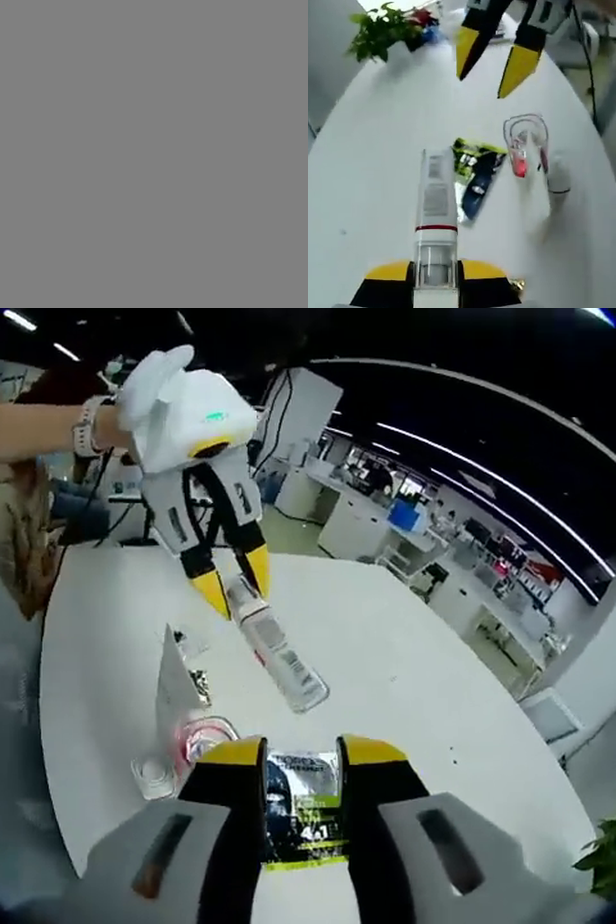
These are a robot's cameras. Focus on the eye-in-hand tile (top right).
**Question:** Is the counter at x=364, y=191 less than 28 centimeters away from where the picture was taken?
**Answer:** No

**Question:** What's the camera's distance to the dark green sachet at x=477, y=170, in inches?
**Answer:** It's about 14 inches away.

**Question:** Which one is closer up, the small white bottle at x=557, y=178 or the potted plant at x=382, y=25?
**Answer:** the small white bottle

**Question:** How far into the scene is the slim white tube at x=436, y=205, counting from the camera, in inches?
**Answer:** I'd say 5 inches.

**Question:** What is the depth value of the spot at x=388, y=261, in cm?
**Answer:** I'd estimate 30 centimeters.

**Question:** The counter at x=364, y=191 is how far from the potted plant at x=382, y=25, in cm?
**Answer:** ~76 centimeters

